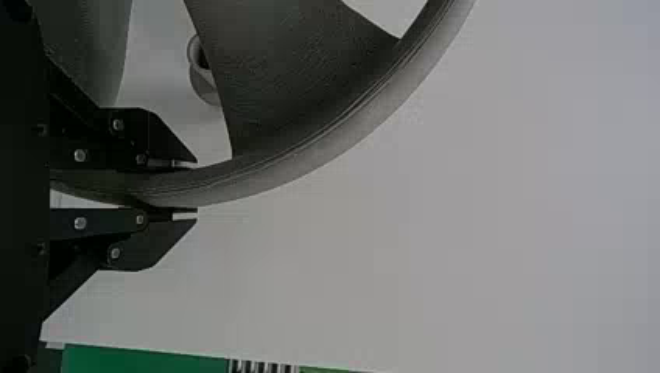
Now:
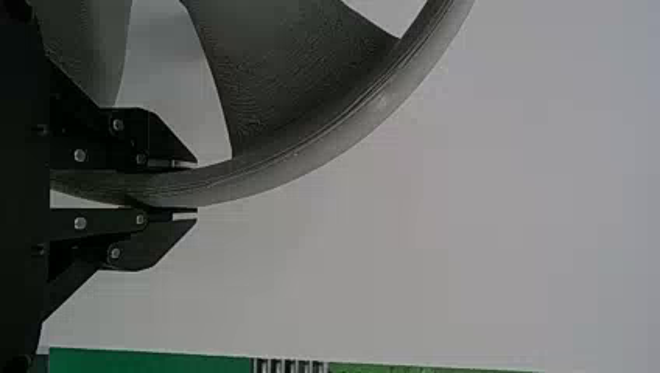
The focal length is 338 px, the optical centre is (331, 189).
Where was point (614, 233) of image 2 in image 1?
[511, 275]
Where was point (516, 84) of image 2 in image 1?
[444, 159]
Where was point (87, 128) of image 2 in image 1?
on the gripper
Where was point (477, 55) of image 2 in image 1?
[416, 136]
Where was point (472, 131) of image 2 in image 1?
[410, 192]
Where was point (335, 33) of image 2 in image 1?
moved
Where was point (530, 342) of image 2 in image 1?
[445, 356]
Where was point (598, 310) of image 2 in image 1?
[497, 333]
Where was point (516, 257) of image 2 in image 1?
[438, 289]
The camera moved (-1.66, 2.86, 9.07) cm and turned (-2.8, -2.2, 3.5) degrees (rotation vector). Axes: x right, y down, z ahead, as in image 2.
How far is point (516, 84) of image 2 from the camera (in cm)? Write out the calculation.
In image 1: (444, 159)
Lens distortion: small
Without the rotation = (444, 159) rotated by (2.8, 2.2, -3.5) degrees = (457, 134)
Parallax in x = 457 − 516 = -59 px
Pixels from centre = 457 − 331 = 126 px
Depth = (focal length × move right − pixels from centre × move ahead) / parallax = (338 × (-1.66) − 126 × 9.07) / (-59) = (-561.08 − 1142.82) / (-59) = -1703.9 / (-59) = 28.9 cm
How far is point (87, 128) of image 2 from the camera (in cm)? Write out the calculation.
In image 1: it moves with the camera, so can't triangulate
Estimated depth ≈ 11.0 cm
